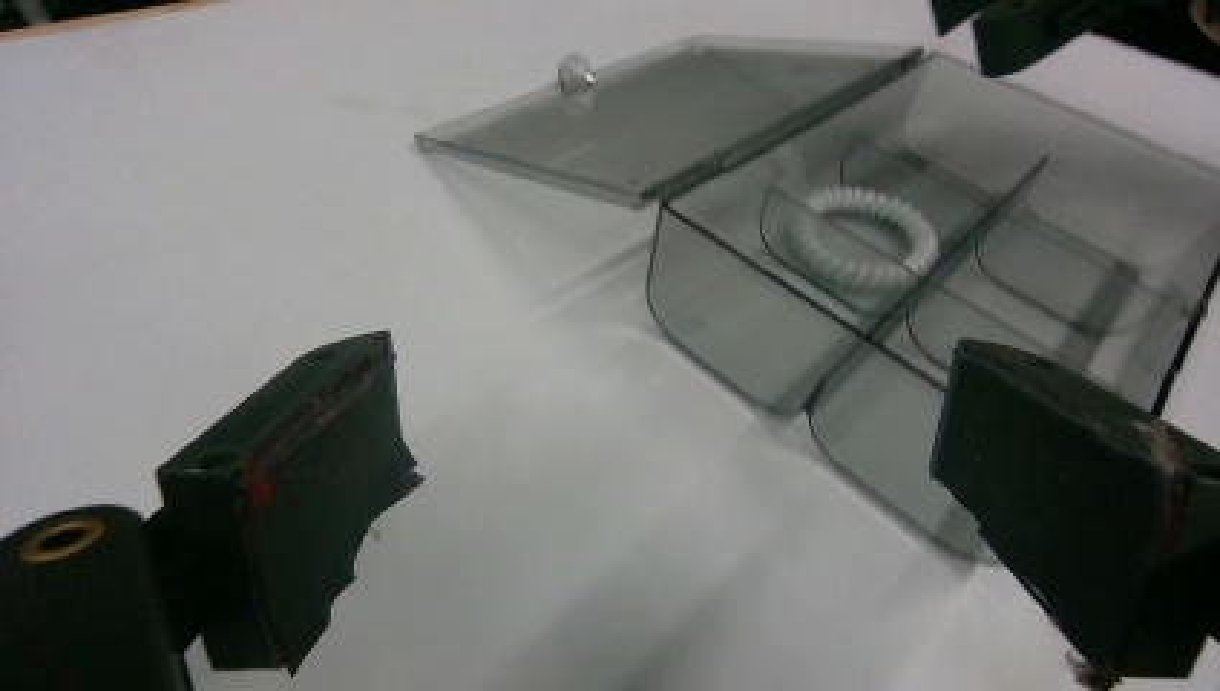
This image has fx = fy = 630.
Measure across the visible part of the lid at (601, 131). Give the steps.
Physical size ≈ 16.1 cm
Opposite edges: (449, 153), (862, 94)
Size in pixels = sqrt((862 - 449)^2 + (153 - 94)^2) = 417 px
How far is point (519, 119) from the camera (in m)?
0.277
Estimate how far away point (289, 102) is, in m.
0.268
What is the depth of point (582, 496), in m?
0.159
